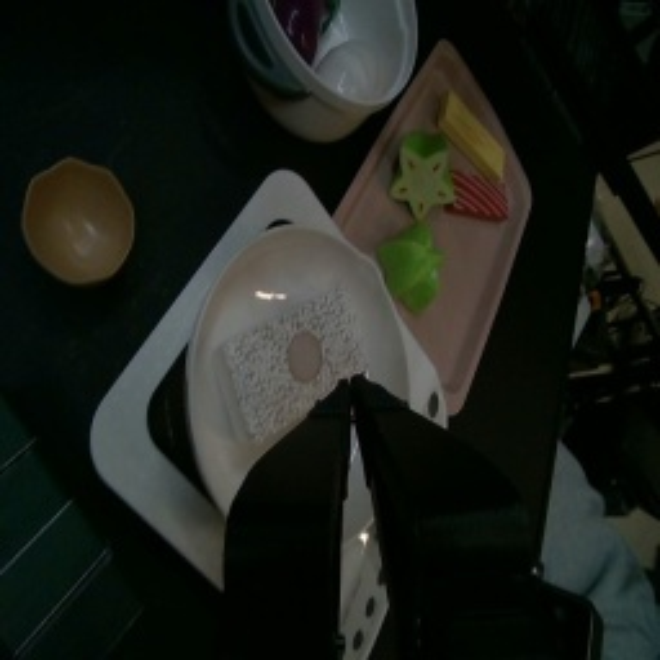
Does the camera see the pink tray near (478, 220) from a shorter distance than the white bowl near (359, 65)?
No

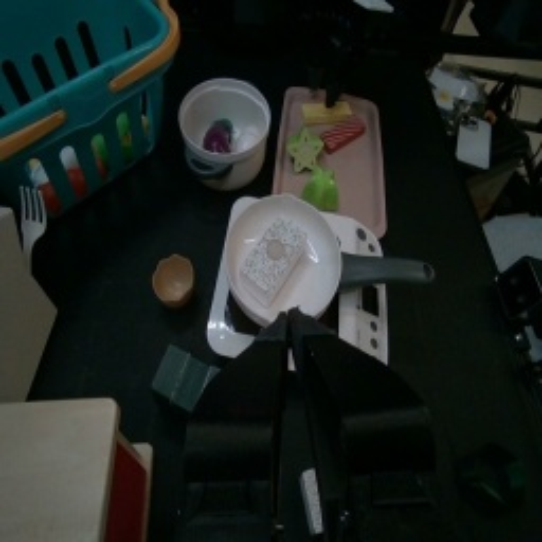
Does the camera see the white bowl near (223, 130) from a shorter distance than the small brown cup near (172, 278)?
No

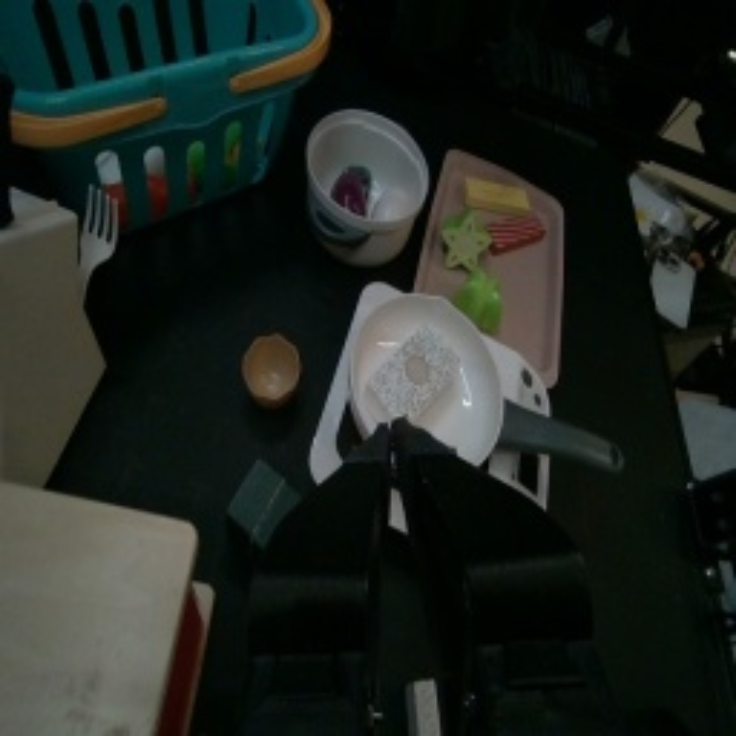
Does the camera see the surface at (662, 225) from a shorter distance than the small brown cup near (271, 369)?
No

